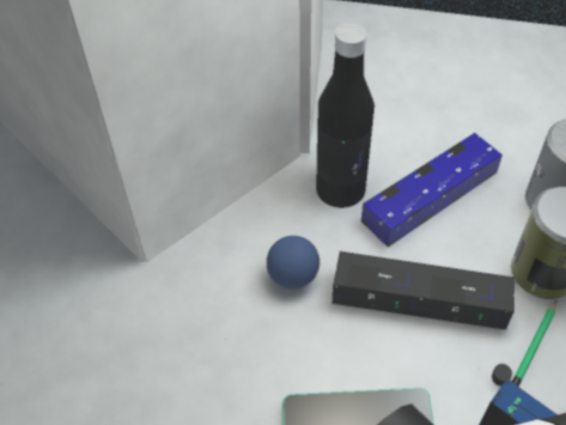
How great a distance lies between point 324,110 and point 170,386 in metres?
0.312

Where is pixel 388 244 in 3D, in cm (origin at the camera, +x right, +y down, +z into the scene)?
(11.8, 3.6, 81.4)

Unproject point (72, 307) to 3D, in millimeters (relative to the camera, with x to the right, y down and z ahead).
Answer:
(-214, 97, 785)

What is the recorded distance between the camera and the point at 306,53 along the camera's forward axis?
2.564 ft

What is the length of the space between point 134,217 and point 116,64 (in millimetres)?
186

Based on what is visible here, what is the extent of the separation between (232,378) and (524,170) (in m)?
0.439

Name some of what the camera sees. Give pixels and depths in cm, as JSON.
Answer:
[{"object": "phone", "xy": [339, 422], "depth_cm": 68.9}, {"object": "box", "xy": [424, 290], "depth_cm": 73.9}, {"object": "bottle", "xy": [345, 123], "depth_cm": 74.7}, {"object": "ball", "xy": [292, 262], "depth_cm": 74.9}]

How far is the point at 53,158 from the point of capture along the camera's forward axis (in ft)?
2.794

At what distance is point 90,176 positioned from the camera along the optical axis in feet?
2.540

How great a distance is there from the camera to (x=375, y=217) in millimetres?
807

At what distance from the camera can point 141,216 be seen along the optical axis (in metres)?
0.760

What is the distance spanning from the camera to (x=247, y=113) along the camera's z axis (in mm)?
778

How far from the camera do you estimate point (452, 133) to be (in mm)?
927

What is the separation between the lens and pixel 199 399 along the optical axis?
0.718m
